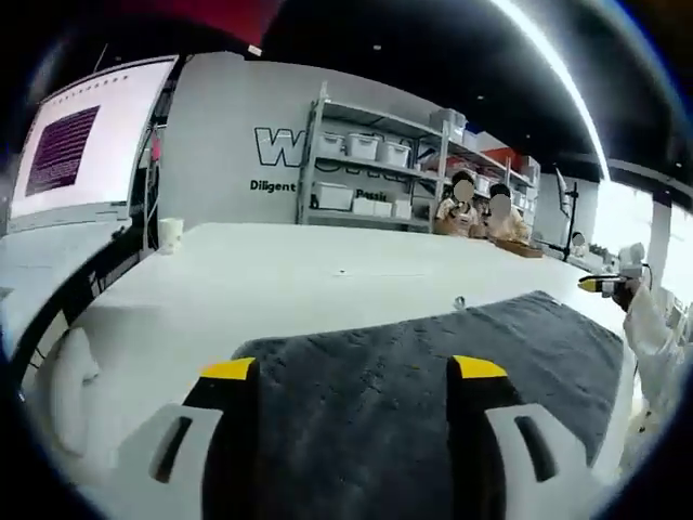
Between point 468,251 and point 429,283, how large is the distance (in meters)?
0.550

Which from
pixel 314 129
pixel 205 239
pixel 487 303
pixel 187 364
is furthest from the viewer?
pixel 314 129

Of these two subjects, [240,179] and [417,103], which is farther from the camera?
[417,103]

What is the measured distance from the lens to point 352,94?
93.49 inches

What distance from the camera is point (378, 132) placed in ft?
8.665

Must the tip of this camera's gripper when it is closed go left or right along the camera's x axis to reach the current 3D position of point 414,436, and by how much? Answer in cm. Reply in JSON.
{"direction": "right", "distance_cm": 5.1}

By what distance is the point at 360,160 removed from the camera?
6.796 ft

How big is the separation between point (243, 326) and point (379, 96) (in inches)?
127.13

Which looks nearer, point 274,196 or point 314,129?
point 314,129

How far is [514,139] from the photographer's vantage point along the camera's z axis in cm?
322.0

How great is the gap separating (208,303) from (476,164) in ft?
13.555

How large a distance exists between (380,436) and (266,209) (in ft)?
8.663

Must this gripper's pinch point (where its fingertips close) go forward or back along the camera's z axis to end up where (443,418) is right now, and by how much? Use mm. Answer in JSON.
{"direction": "forward", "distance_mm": 24}

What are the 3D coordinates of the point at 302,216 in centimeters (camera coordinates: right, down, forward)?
(-47.3, -43.1, 218.2)

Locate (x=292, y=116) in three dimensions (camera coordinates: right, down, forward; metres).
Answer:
(-0.677, -1.672, 2.231)

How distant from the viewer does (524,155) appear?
144.46 inches

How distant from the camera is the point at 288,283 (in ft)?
1.287

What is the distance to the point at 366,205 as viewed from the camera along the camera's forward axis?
8.026 feet

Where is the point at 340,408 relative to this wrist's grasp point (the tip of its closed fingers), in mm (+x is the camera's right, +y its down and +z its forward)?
(-6, 69, 32)

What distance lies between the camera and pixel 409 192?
10.031 ft

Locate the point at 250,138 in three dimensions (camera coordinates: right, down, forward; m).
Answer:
(-1.128, -1.371, 2.137)

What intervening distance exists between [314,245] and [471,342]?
517mm

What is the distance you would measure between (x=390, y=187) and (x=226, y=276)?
287.2 centimetres

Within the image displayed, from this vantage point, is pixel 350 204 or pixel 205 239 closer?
pixel 205 239

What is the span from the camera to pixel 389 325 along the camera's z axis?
292 mm

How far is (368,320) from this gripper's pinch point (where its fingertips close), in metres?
0.189

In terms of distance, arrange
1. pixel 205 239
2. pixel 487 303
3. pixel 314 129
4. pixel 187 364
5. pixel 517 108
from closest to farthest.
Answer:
1. pixel 187 364
2. pixel 487 303
3. pixel 205 239
4. pixel 314 129
5. pixel 517 108
